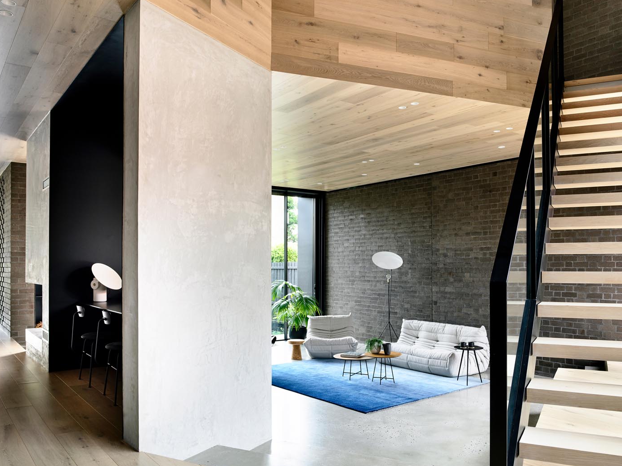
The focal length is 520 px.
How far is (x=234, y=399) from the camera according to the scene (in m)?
3.91

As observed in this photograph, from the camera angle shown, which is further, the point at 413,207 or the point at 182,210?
the point at 413,207

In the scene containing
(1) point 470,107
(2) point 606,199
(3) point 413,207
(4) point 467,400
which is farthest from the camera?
(3) point 413,207

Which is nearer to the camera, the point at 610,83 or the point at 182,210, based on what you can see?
the point at 182,210

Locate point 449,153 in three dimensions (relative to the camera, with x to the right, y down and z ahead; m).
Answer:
(2.04, -1.16, 7.60)

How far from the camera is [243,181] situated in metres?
4.05

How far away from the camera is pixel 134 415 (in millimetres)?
3260

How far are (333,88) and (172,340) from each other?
8.77ft

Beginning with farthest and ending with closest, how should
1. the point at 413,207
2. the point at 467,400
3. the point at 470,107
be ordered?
the point at 413,207 → the point at 467,400 → the point at 470,107

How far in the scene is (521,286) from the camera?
241cm

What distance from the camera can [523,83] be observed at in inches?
211

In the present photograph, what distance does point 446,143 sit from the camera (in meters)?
6.92

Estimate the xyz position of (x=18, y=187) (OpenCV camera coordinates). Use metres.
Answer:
(-4.20, -0.65, 7.89)

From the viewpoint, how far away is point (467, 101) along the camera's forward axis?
5080 millimetres

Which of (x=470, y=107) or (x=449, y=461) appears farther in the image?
(x=470, y=107)

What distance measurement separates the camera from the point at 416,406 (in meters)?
6.12

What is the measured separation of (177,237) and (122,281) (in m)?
0.47

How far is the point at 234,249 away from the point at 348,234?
7294 mm

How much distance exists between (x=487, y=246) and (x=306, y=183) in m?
3.91

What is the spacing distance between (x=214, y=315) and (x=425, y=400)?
12.3ft

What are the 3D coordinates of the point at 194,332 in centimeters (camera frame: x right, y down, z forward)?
(-80, 68, 359)

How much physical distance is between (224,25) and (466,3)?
101 inches

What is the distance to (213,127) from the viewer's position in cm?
380
